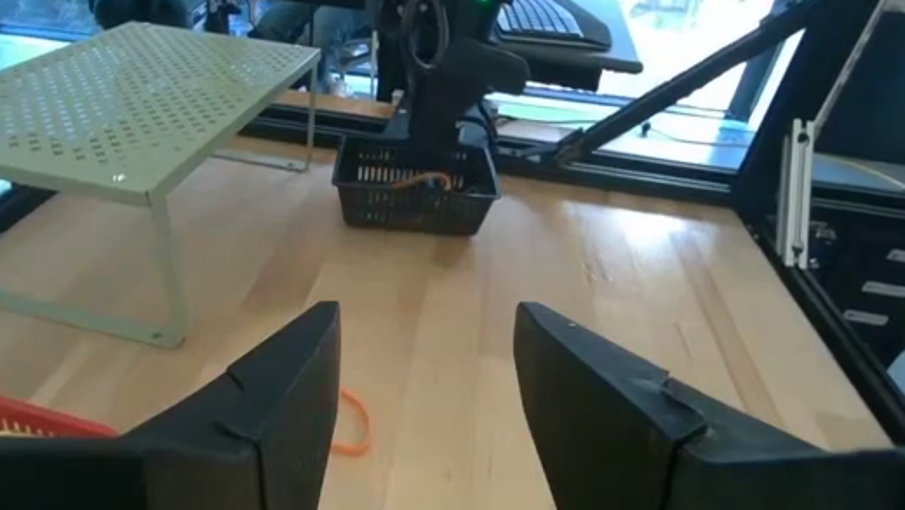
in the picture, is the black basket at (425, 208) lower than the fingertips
No.
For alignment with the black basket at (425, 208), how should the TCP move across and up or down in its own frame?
It's 0.04 m to the right and 0.11 m down in the gripper's frame.
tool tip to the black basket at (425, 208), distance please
Estimated at 0.42 m.
